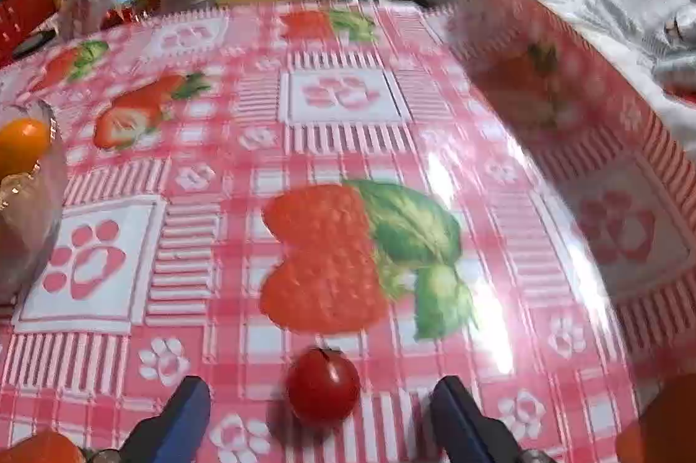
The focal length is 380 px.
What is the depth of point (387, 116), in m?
0.207
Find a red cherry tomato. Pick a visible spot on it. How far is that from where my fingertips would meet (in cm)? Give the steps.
Where the fingertips would meet: at (322, 390), depth ≈ 12.9 cm
Red cherry tomato: at (321, 383), depth ≈ 10.8 cm
Ahead = object depth - fingertip depth = 10.8 - 12.9 = -2.1 cm
Right of the fingertips ≈ -0.1 cm
Down from the fingertips ≈ -0.8 cm
Straight-line distance = √(ahead² + right² + down²) = √((-2.1)² + (-0.1)² + (-0.8)²) = 2.2 cm
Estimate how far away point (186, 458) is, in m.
0.091
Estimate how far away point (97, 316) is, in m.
0.140
